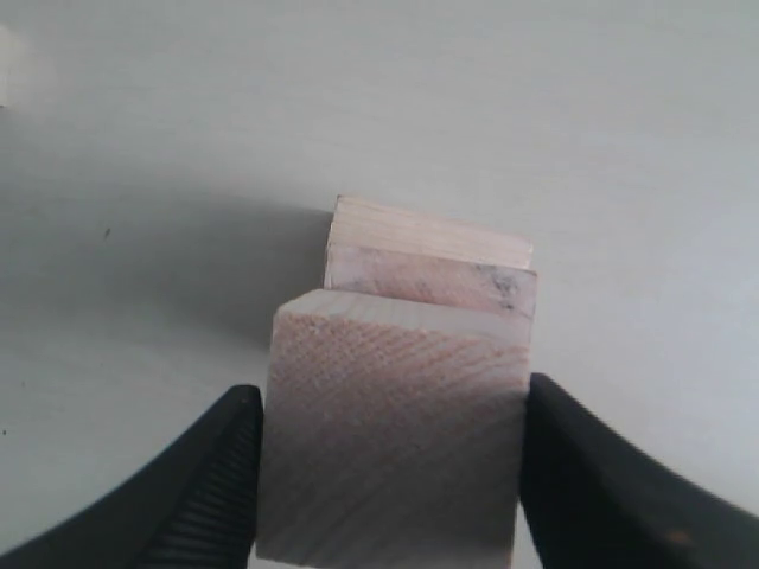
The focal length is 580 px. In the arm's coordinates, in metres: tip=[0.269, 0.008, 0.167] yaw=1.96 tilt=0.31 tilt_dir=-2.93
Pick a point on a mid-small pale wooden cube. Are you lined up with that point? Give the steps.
Mid-small pale wooden cube: at (391, 456)
Spot straight below the gripper: (385, 425)
Offset right in the image ≈ 0.000 m
Offset up in the image ≈ -0.001 m
Image right, in the arm's axes = (cos(yaw), sin(yaw)) = (cos(1.96), sin(1.96)) = (-0.379, 0.925)
Image up, in the arm's axes = (-sin(yaw), cos(yaw)) = (-0.925, -0.379)
Move = offset right · image right + offset up · image up = 0.000 · (-0.379, 0.925) + (-0.001) · (-0.925, -0.379) = (0.001, 0.000) m
Goal = tip + move = (0.269, 0.008) + (0.001, 0.000) = (0.270, 0.008) m
Length of the move = √(0.001² + 0.000²) = 0.001 m
Lined up (within 0.02 m)? 0.001 < 0.02, so yes
